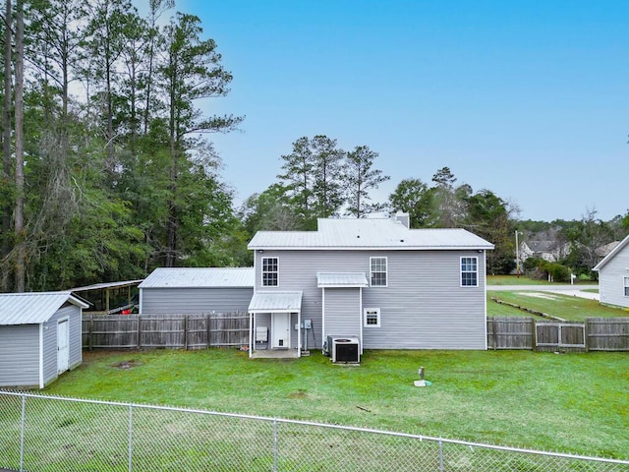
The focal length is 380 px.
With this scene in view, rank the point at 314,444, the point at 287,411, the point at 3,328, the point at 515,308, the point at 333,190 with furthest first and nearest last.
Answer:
1. the point at 333,190
2. the point at 515,308
3. the point at 3,328
4. the point at 287,411
5. the point at 314,444

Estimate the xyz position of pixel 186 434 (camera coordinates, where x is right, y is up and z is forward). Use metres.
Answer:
(-2.51, -3.87, 7.38)

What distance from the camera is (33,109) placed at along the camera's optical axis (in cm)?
1898

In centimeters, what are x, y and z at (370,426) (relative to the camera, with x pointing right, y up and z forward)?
(114, -390, 775)

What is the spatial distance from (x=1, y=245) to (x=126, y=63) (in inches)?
627

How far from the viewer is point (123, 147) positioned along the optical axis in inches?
992

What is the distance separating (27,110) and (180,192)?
9.34m

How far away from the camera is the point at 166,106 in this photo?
2738cm

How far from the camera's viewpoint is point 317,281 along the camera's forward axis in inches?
593

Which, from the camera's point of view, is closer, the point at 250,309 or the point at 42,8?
the point at 250,309

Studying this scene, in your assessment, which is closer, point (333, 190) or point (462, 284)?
point (462, 284)

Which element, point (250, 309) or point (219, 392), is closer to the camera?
point (219, 392)

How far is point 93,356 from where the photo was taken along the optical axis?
562 inches

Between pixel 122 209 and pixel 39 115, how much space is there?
605cm

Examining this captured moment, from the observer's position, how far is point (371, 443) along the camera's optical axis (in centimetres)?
702

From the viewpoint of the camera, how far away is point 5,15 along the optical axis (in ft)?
51.7

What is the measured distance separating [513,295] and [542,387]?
21897 millimetres

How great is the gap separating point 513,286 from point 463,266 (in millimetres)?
26595

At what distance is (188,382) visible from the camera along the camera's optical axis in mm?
11094

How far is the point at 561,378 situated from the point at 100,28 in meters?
30.2

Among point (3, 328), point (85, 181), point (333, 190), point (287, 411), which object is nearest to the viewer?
point (287, 411)

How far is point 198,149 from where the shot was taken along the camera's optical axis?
28.0 m

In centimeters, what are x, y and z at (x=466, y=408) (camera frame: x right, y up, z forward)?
(358, -407, 890)
